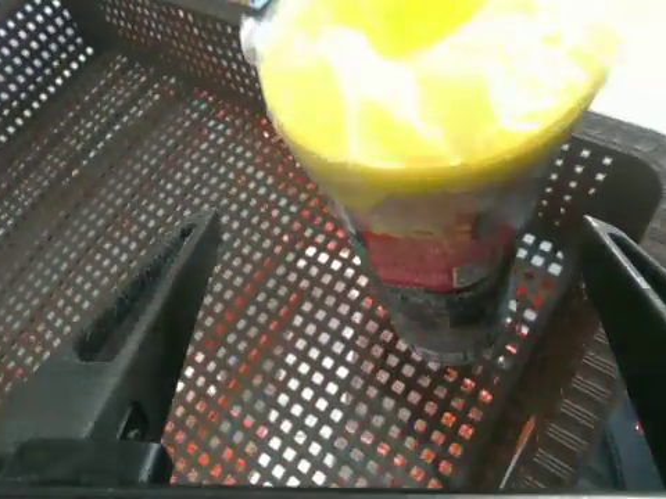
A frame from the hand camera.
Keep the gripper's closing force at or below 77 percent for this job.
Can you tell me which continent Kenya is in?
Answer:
Kenya is in Africa.
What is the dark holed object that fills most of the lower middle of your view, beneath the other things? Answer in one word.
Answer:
Basket
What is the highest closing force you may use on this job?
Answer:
77 percent
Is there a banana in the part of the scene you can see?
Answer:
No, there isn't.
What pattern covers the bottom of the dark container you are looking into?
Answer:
A grid of small square holes
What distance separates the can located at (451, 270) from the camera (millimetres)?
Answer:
approximately 108 millimeters
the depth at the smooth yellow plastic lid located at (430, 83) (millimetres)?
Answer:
approximately 76 millimeters
